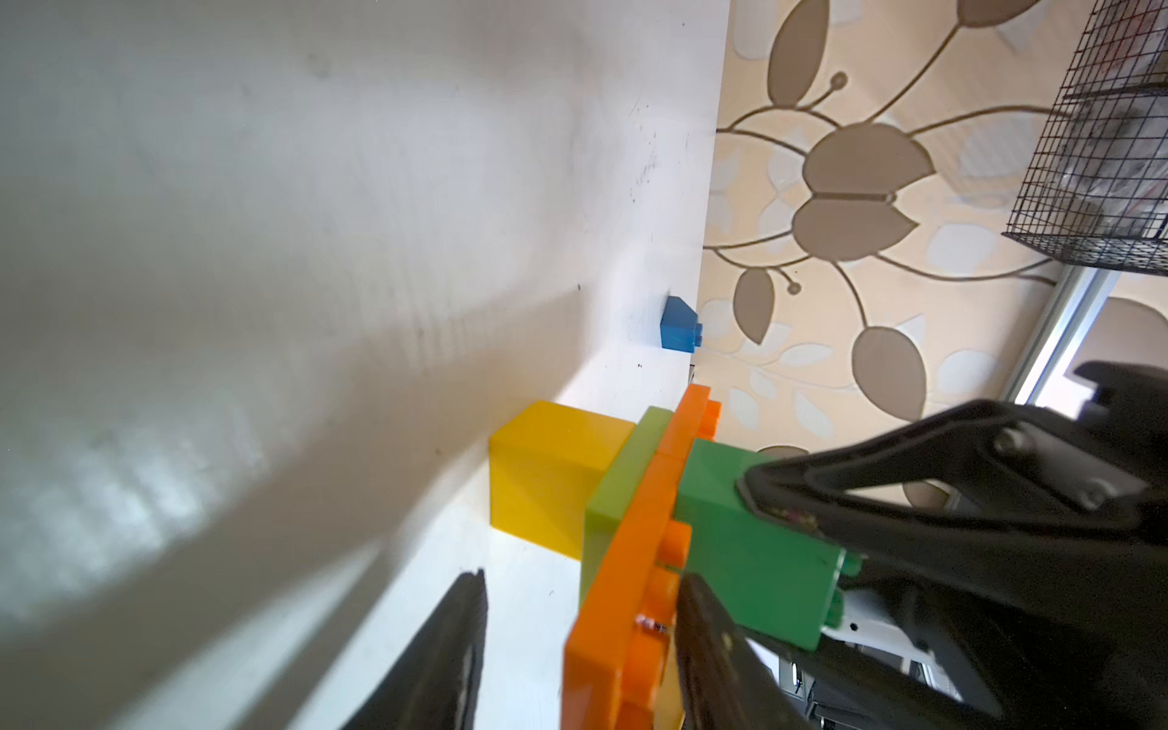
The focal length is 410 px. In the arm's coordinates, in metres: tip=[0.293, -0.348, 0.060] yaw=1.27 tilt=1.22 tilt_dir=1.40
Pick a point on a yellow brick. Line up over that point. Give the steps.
Yellow brick: pixel (543, 473)
Where the gripper would land: (439, 547)
Offset right in the picture ≈ 0.024 m
Offset up in the picture ≈ 0.011 m
Picture right, in the arm's axes = (cos(yaw), sin(yaw)) = (cos(1.27), sin(1.27)) = (0.296, 0.955)
Picture up, in the arm's axes = (-sin(yaw), cos(yaw)) = (-0.955, 0.296)
Move = offset right × picture right + offset up × picture up = 0.024 × (0.296, 0.955) + 0.011 × (-0.955, 0.296) = (-0.003, 0.026) m
New position = tip + move = (0.293, -0.348) + (-0.003, 0.026) = (0.290, -0.322) m
Length of the move = √((-0.003)² + 0.026²) = 0.026 m
Lined up to begin with (within 0.02 m)? 0.026 ≥ 0.02, so no
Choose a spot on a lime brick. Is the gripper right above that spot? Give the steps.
Lime brick: pixel (616, 499)
Where the gripper would land: (439, 547)
Offset right in the picture ≈ 0.014 m
Offset up in the picture ≈ 0.016 m
Picture right, in the arm's axes = (cos(yaw), sin(yaw)) = (cos(1.27), sin(1.27)) = (0.296, 0.955)
Picture up, in the arm's axes = (-sin(yaw), cos(yaw)) = (-0.955, 0.296)
Move = offset right × picture right + offset up × picture up = 0.014 × (0.296, 0.955) + 0.016 × (-0.955, 0.296) = (-0.011, 0.018) m
New position = tip + move = (0.293, -0.348) + (-0.011, 0.018) = (0.282, -0.330) m
Length of the move = √((-0.011)² + 0.018²) = 0.021 m
Lined up (within 0.02 m)? 0.021 ≥ 0.02, so no
